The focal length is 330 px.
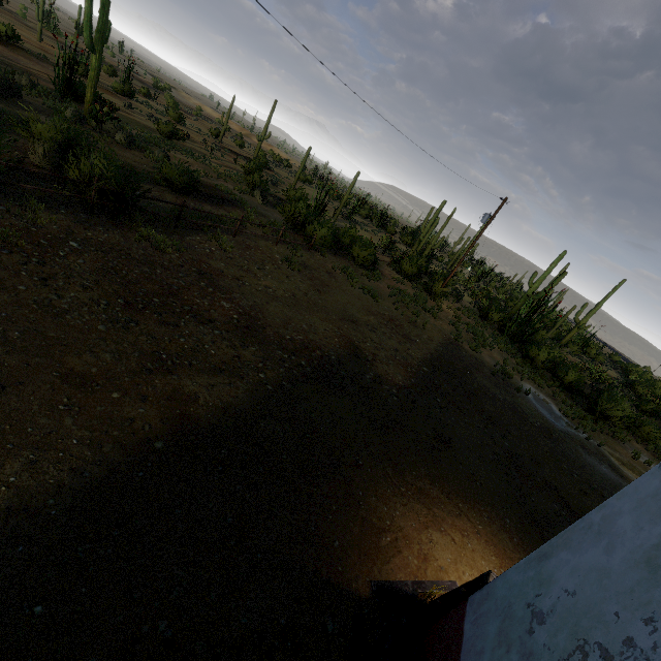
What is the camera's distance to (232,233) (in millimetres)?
13812

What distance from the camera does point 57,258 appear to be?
269 inches

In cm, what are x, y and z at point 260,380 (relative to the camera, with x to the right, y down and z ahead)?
(-134, 96, 636)

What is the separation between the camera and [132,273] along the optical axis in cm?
774

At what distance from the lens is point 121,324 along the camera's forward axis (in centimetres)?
594

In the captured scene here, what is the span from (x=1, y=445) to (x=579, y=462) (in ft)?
52.0

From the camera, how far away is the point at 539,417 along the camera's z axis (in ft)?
46.5

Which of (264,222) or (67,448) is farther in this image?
(264,222)

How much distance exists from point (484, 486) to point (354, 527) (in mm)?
4153

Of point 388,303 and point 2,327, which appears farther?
point 388,303

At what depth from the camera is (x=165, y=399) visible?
4.97 meters

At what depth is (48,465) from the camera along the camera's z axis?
11.5 ft

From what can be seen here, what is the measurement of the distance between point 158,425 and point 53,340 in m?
2.14

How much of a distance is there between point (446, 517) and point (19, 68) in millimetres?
40052

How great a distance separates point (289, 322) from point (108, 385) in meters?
5.26

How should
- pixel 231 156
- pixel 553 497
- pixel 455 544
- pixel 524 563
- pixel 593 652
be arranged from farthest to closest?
pixel 231 156, pixel 553 497, pixel 455 544, pixel 524 563, pixel 593 652

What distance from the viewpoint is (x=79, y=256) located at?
7.22 metres

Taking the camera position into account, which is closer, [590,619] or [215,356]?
[590,619]

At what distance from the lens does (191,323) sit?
7.02 m

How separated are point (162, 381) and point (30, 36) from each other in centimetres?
8476

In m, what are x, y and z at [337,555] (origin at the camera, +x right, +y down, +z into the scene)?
(0.09, 2.94, 4.33)

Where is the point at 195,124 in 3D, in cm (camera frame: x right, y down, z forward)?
(-2574, -3935, 6312)

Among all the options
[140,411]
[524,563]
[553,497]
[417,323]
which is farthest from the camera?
[417,323]
